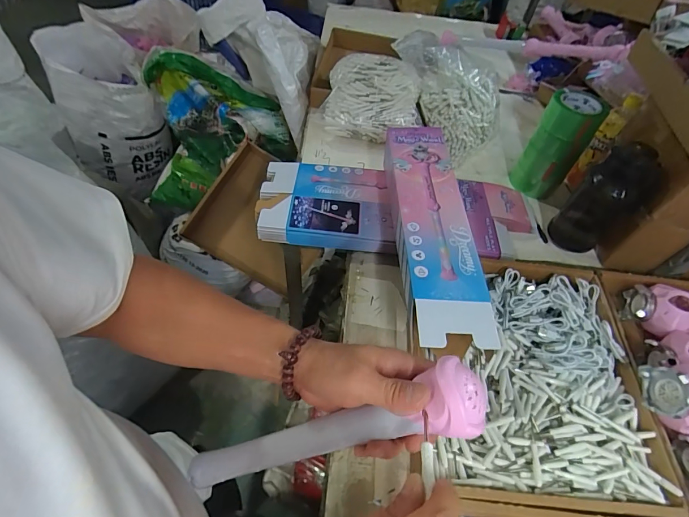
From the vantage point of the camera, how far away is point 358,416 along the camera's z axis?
0.286 m

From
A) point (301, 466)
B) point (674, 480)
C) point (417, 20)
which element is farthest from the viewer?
point (417, 20)

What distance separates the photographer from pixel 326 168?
32.11 inches

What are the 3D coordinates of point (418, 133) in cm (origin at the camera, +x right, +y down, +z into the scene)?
(15.0, -25.3, 74.2)

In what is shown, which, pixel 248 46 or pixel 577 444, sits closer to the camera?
pixel 577 444

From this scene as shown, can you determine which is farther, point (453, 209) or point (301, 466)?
point (301, 466)

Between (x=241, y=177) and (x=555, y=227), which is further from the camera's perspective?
(x=241, y=177)

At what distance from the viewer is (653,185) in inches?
24.90

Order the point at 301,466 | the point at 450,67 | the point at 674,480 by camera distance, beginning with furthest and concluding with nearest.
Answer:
the point at 450,67, the point at 301,466, the point at 674,480

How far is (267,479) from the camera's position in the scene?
2.555 feet

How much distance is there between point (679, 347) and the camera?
0.578 meters

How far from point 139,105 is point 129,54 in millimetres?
269

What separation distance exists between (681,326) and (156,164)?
1.633 m

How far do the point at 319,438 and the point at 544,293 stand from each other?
48.2cm

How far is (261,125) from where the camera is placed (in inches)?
48.72

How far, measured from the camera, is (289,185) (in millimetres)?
764

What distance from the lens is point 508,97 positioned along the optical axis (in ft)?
3.747

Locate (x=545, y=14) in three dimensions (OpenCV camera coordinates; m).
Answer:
(0.737, -0.898, 1.346)

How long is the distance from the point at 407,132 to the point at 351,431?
0.613 m

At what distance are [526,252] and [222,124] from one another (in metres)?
0.993

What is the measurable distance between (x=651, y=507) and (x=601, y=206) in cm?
48.7

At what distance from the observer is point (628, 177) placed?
0.629 m

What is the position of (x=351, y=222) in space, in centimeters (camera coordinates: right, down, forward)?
(1.4, -7.1, 71.9)
